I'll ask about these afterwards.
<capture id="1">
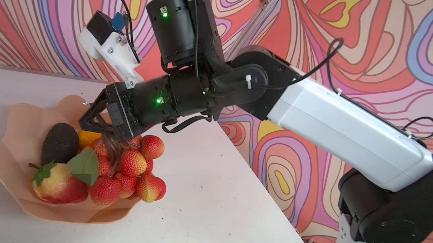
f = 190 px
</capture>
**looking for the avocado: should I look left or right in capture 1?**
left

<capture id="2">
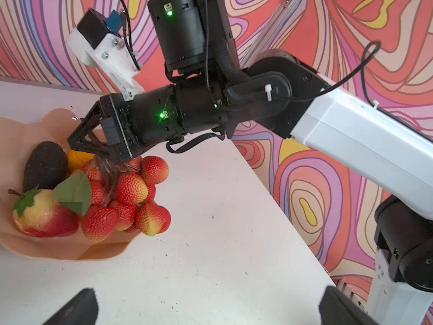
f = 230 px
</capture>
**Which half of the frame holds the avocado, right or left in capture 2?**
left

